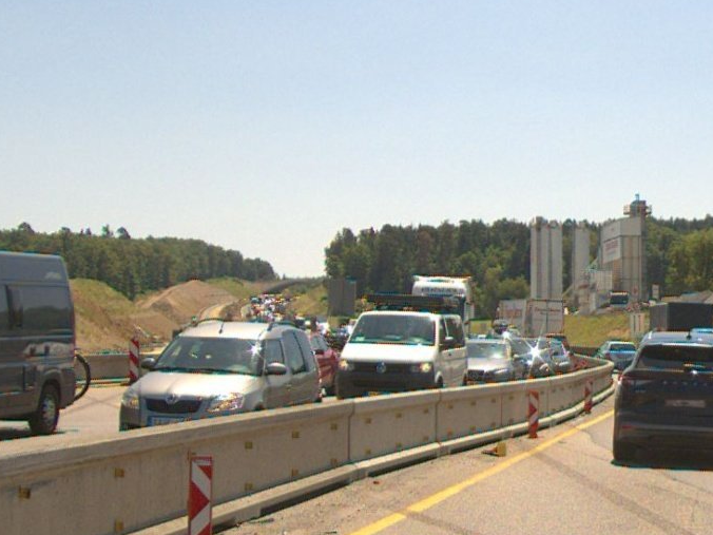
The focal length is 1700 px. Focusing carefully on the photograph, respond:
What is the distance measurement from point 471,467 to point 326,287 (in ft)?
192

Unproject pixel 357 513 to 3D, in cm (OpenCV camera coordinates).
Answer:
(0, 198, 1447)

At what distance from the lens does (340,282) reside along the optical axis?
7845 centimetres

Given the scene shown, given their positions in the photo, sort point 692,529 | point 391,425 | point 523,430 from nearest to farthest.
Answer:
1. point 692,529
2. point 391,425
3. point 523,430

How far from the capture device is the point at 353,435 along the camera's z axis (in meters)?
17.8

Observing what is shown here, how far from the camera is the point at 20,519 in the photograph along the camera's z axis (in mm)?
9652

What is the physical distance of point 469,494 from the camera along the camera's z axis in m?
16.2

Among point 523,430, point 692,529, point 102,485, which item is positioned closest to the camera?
point 102,485

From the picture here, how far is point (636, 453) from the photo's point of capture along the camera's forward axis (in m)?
22.1

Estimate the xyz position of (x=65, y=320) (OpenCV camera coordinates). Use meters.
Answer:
(-4.10, 0.72, 25.03)

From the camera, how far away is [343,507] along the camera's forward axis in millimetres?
14921

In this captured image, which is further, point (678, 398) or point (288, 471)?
point (678, 398)

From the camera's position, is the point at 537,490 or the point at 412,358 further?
the point at 412,358

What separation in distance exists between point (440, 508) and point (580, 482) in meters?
3.06

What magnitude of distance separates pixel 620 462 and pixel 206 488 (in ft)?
34.4

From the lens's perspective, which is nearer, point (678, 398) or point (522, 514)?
point (522, 514)

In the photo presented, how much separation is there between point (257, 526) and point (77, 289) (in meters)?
12.7

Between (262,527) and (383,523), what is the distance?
3.21ft

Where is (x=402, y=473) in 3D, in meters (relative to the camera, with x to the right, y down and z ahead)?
(0.51, 2.16, 18.87)

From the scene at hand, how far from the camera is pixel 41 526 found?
32.5 ft

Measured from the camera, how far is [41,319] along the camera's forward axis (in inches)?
972

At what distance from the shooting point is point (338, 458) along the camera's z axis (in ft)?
55.8

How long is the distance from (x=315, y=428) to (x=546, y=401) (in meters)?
13.4
